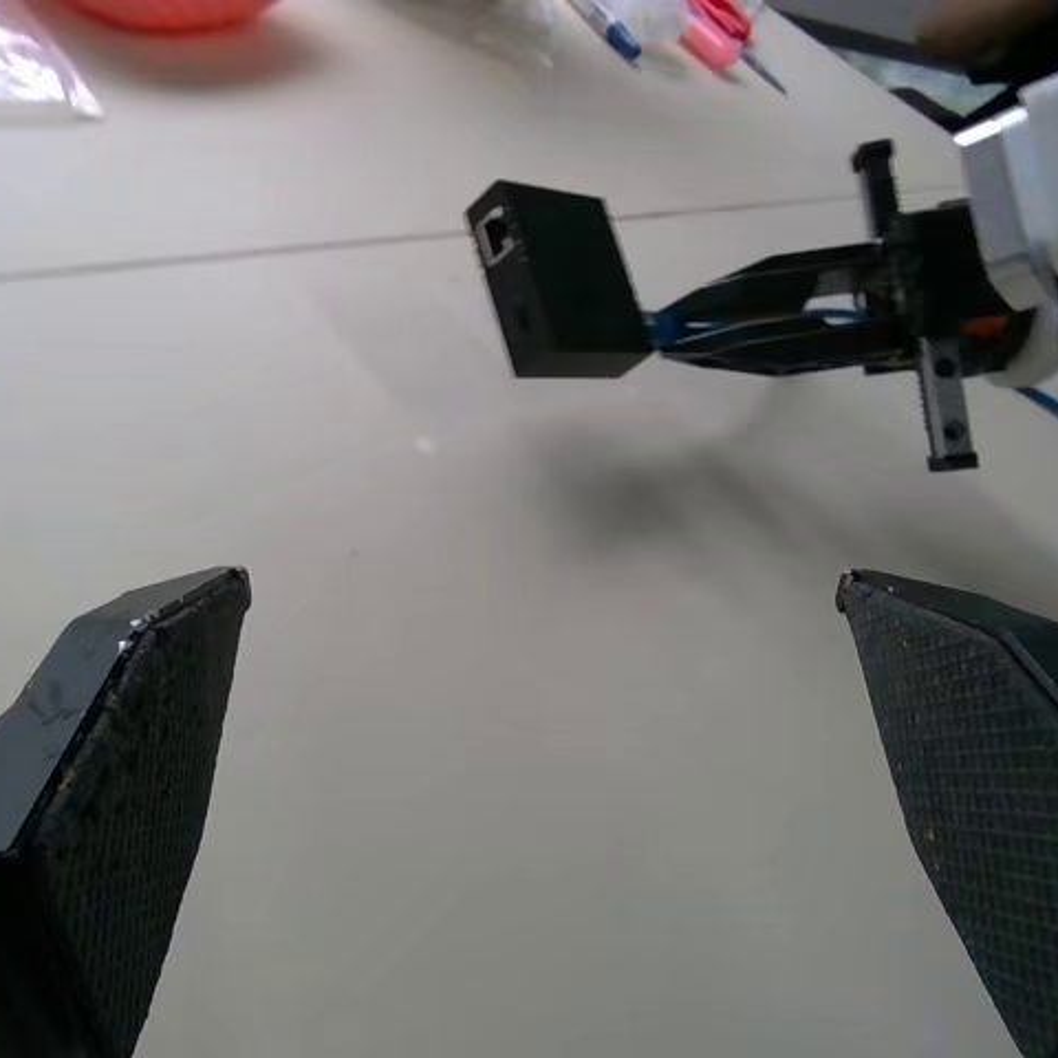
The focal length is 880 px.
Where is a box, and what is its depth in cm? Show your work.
Location: (558, 281)
Edges: (528, 185), (590, 378)
Apparent span = sqrt((590 - 528)**2 + (378 - 185)**2) = 203 px
Real span ~ 5.7 cm
Depth = focal length * real span / apparent span = 880 * 5.7 / 203 = 24.7 cm
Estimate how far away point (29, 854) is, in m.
0.06
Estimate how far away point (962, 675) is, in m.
0.08
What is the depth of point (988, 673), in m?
0.07
